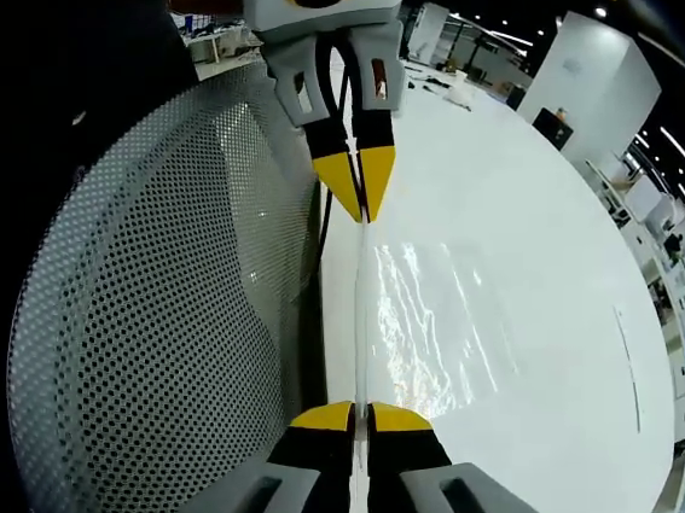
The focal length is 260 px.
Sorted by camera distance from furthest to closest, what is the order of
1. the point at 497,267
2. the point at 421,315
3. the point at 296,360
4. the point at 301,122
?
the point at 497,267 > the point at 421,315 > the point at 296,360 > the point at 301,122

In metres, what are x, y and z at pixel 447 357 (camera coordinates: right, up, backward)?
(0.091, -0.087, -0.195)

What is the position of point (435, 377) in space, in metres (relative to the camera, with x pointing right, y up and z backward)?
(0.076, -0.099, -0.184)

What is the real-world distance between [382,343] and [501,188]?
0.383 m

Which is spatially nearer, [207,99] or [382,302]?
[207,99]

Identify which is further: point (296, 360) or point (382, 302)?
point (382, 302)

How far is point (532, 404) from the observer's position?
6.78 inches

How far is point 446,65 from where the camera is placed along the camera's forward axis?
12.526ft

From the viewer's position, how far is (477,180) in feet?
1.266

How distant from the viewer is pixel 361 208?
0.156m

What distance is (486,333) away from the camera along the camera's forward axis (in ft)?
0.705

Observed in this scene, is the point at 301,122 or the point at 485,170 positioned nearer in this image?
the point at 301,122

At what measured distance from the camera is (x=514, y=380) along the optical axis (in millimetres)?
187

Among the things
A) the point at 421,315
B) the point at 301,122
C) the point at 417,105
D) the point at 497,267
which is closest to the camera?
the point at 301,122

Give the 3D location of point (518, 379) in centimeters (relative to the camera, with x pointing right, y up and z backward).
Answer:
(17.6, -12.1, -18.8)

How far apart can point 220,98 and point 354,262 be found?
19.3 centimetres

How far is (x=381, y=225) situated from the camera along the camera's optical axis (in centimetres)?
27.3

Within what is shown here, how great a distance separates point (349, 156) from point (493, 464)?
0.270 metres

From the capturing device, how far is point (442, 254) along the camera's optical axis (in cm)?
26.5

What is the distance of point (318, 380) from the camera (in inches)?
7.02

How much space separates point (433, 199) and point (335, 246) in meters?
0.162

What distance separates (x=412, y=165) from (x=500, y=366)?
0.299 metres

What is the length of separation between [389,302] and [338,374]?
0.257 feet
